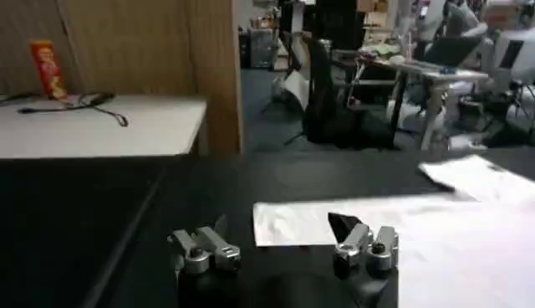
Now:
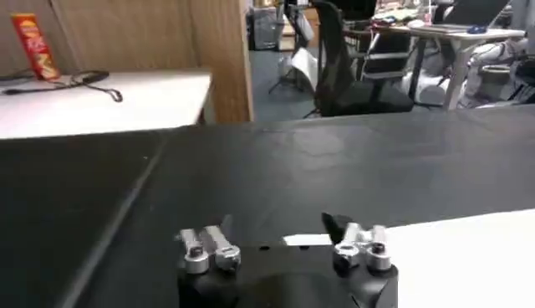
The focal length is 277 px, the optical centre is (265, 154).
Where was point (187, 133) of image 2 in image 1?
[183, 162]
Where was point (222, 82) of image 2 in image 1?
[216, 109]
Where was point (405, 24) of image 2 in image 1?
[388, 59]
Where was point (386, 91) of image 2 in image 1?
[366, 123]
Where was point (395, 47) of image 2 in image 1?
[383, 74]
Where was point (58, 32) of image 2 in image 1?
[69, 56]
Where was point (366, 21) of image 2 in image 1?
[354, 52]
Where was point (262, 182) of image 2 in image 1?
[241, 208]
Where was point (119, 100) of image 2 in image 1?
[125, 124]
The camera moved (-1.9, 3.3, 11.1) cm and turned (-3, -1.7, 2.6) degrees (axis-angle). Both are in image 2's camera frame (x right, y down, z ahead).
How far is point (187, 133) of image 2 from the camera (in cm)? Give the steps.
In image 1: (183, 162)
Lens distortion: small
With the camera's turn undone = (183, 162) rotated by (3, 1.7, -2.6) degrees = (192, 151)
Parallax in y = 151 − 133 = 18 px
Pixels from centre = 151 − 154 = -3 px
Depth = (focal length × move down − pixels from centre × move ahead) / parallax = (277 × 3.3 − (-3) × 11.1) / 18 = (914.1 − (-33.3)) / 18 = 947.4 / 18 = 52.6 cm
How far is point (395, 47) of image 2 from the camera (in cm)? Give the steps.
In image 1: (383, 74)
Lens distortion: small
With the camera's turn undone = (383, 74) rotated by (3, 1.7, -2.6) degrees = (391, 51)
Parallax in x = 391 − 395 = -4 px, too small to triangulate
Depth by eye ≈ 368.1 cm
